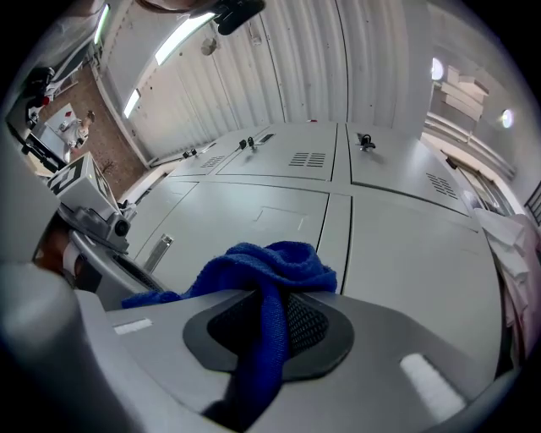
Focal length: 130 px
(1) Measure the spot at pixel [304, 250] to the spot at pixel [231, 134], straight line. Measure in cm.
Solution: 71.0 centimeters
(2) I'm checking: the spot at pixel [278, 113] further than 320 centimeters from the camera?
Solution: No
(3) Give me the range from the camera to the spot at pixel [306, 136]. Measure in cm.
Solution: 33.5 centimeters
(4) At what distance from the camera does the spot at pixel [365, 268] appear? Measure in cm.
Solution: 9.8 centimeters
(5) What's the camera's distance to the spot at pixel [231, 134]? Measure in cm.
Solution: 58.5 centimeters
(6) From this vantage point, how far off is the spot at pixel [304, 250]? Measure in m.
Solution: 0.101 meters
